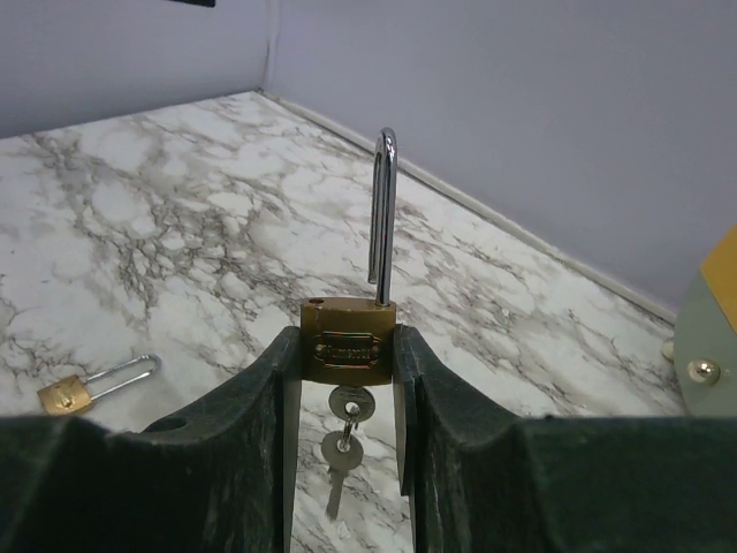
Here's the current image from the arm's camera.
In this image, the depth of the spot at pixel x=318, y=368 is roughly 14cm.
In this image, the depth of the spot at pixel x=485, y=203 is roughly 66cm.
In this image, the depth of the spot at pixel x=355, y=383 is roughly 14cm.
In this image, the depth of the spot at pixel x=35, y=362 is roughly 34cm.
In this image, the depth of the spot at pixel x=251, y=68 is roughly 81cm.
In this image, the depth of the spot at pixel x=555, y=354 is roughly 45cm.
